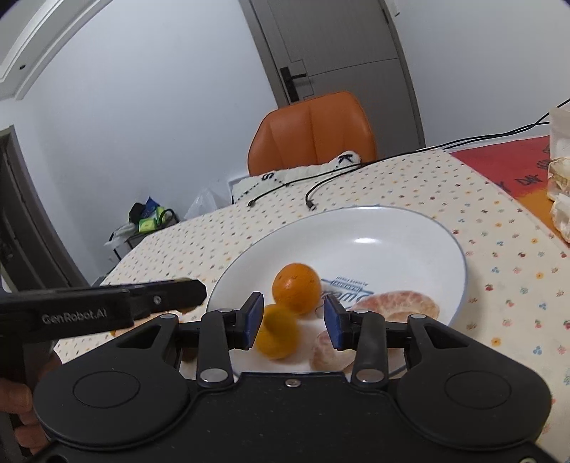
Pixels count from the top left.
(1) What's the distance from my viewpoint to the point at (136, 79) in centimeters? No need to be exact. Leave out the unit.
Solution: 145
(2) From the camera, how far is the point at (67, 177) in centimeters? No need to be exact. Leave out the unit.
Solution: 181
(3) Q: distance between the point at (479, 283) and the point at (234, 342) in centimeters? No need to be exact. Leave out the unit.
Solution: 20
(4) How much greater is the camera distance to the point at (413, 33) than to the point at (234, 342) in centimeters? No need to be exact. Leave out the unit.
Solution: 97
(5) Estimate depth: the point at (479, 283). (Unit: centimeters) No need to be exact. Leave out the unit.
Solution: 18
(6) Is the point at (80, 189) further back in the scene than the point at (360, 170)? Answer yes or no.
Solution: Yes.
